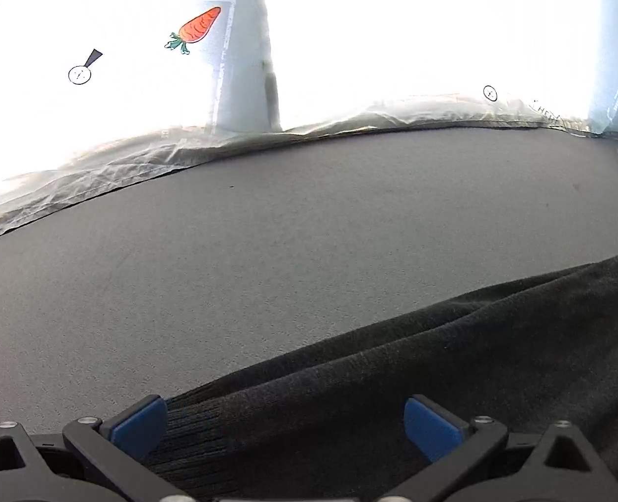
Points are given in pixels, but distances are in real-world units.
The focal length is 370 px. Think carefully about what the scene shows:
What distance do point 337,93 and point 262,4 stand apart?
0.491 ft

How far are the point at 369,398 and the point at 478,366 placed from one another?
0.06m

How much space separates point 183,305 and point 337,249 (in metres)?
0.12

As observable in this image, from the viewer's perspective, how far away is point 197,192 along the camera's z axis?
0.36 m

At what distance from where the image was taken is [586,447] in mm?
66

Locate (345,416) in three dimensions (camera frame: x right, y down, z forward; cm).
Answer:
(1.7, 7.4, 15.3)

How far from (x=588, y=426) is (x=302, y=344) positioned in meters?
0.17

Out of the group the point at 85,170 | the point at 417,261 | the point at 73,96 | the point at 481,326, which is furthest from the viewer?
the point at 85,170

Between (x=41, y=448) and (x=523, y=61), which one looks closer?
(x=41, y=448)

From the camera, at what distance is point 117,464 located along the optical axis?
64 millimetres

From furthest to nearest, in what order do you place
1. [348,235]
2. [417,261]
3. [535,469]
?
[348,235] → [417,261] → [535,469]

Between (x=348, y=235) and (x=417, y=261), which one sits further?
(x=348, y=235)

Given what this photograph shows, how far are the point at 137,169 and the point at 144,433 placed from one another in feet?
1.23

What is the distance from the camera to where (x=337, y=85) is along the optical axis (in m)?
0.43

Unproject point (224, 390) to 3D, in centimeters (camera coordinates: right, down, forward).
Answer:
(-4.2, 7.0, 17.2)

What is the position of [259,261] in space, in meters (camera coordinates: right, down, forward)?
(-0.036, 0.008, 0.267)

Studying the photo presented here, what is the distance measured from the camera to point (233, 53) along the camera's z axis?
0.38m

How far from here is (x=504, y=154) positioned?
427 mm

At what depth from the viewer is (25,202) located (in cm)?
37.5

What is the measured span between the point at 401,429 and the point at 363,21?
0.43 m

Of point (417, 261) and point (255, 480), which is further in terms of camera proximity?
point (417, 261)

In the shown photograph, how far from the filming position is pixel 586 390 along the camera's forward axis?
15.5cm

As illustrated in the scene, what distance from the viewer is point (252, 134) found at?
42.4 centimetres
